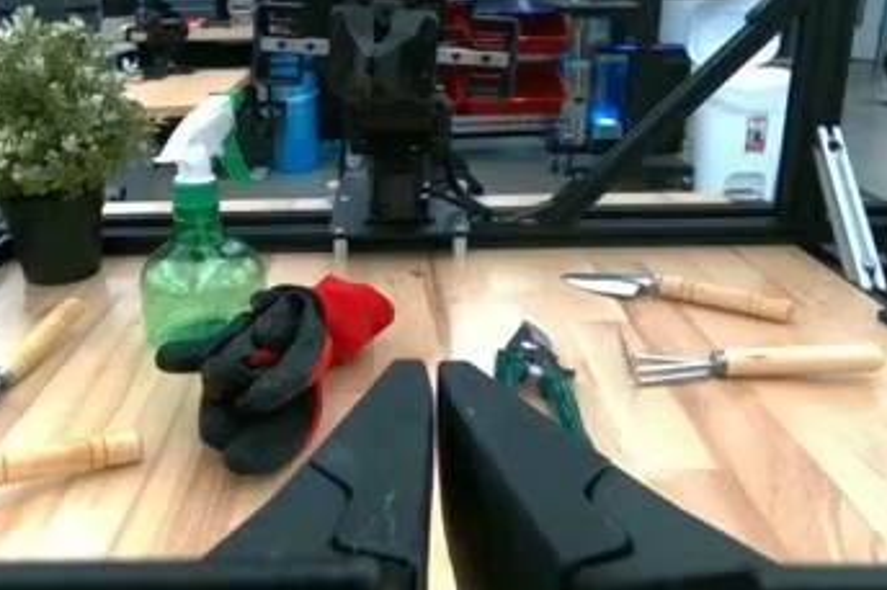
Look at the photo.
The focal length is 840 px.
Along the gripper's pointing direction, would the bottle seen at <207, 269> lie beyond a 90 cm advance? nope
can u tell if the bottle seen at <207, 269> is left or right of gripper left
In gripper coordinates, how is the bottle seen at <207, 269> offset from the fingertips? 10.7 cm left, 12.8 cm down and 39.2 cm forward
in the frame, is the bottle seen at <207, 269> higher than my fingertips yep
